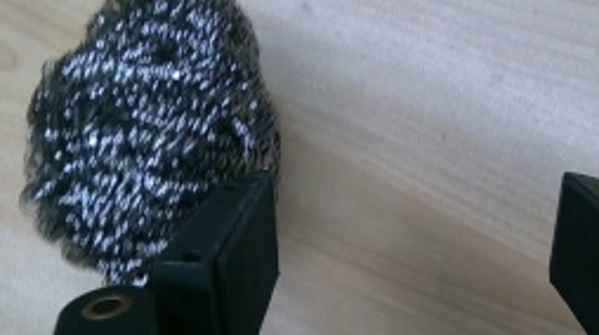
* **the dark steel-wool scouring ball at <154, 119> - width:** 40 mm
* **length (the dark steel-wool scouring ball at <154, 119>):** 58 mm
